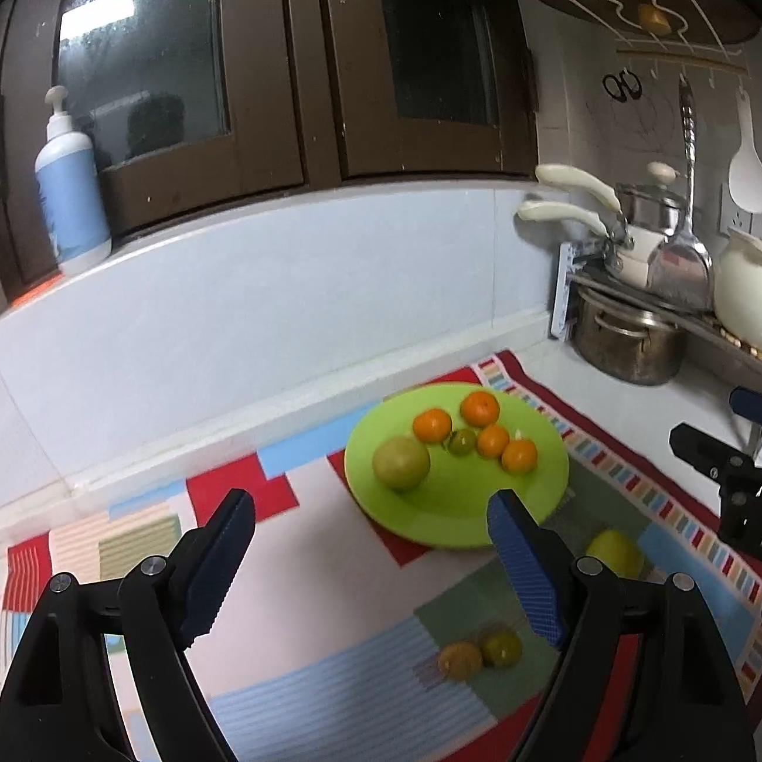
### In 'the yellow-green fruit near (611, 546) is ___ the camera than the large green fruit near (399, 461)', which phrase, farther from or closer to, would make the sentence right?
closer to

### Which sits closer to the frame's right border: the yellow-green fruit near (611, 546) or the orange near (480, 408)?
the yellow-green fruit

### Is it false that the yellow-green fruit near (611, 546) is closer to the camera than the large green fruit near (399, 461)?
no

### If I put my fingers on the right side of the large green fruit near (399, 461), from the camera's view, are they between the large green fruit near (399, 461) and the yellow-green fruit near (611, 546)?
yes

